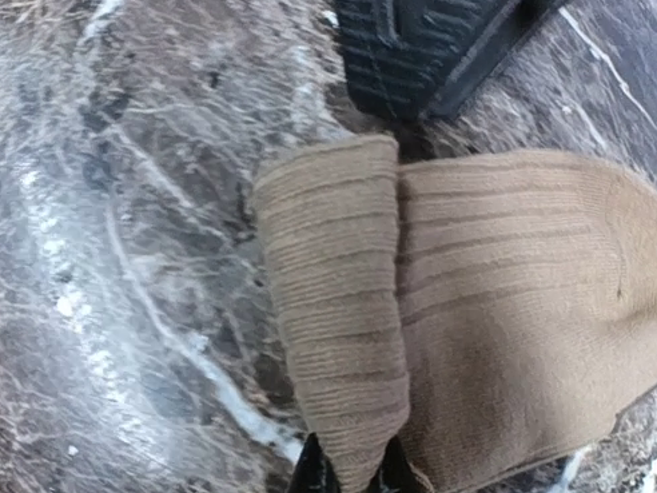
Q: Find the depth of pixel x=67, y=166.
A: About 10.1 centimetres.
Q: Is it the case that pixel x=365, y=64 is closer to the camera than pixel x=484, y=178? (yes/no)
A: Yes.
Q: Give me the depth of pixel x=314, y=64.
A: About 11.8 centimetres.
